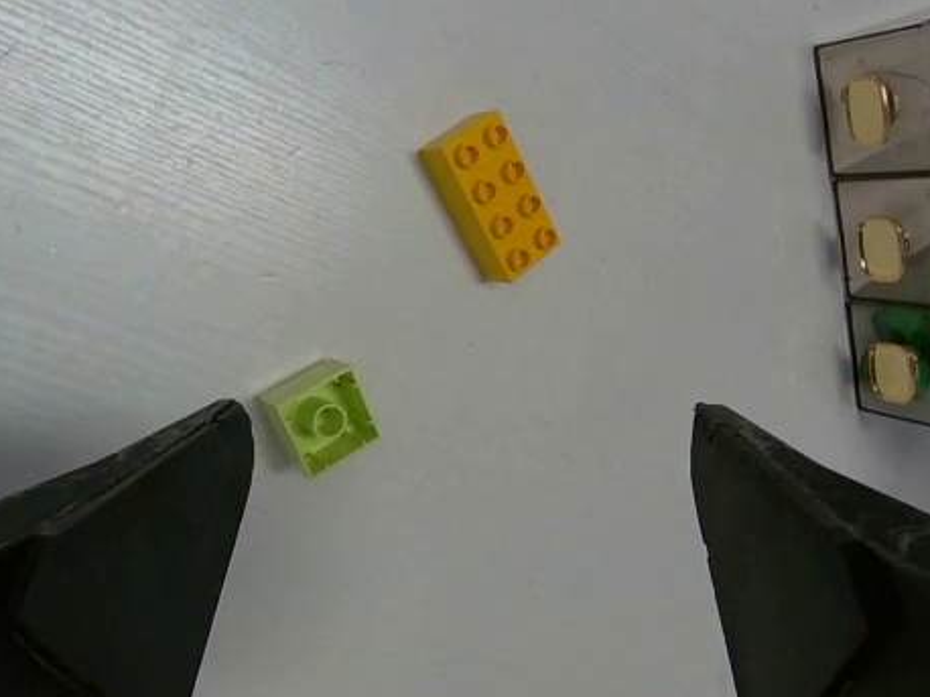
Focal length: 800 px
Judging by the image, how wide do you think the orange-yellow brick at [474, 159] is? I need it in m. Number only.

0.036

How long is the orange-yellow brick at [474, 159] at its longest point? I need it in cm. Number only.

6.5

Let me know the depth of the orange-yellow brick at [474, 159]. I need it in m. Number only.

0.313

